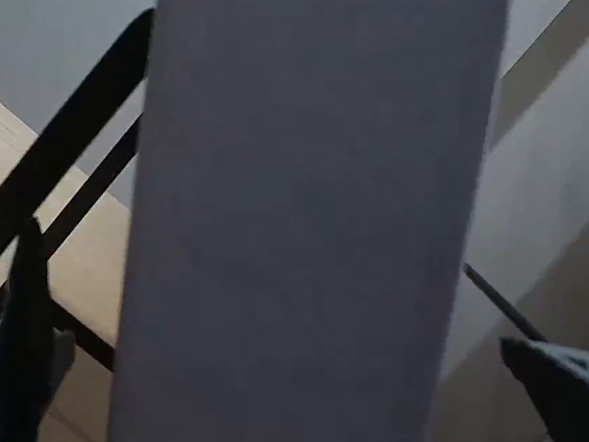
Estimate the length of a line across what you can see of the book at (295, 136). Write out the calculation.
Real size: about 3.6 cm
Opposite edges: (143, 113), (481, 166)
Size in the image = sqrt((481 - 143)^2 + (166 - 113)^2) = 342 px
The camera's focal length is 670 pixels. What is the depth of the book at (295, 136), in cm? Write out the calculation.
Distance from the camera = focal length * real size / size in the image = 670 * 3.6 / 342 = 7.1 cm
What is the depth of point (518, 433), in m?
1.651
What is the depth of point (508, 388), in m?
1.632
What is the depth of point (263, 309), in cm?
7.1
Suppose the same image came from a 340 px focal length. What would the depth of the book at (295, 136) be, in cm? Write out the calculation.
Distance from the camera = focal length * real size / size in the image = 340 * 3.6 / 342 = 3.6 cm
